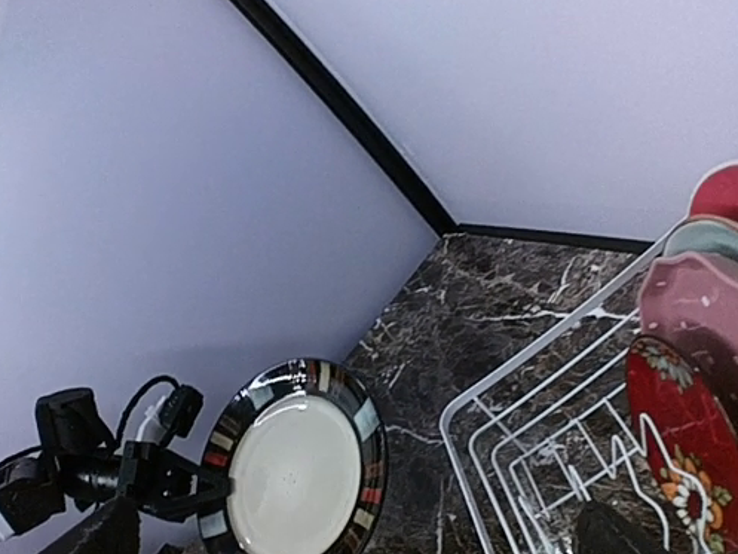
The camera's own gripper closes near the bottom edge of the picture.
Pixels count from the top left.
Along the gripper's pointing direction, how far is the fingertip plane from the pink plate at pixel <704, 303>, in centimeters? 16.8
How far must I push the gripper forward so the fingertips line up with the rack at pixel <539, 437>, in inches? 10.9
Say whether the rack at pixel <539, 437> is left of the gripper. no
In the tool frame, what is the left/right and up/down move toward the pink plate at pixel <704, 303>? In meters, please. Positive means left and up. -0.212, -0.039
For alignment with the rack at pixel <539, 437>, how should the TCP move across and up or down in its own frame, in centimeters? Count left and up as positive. -17.2, -24.0
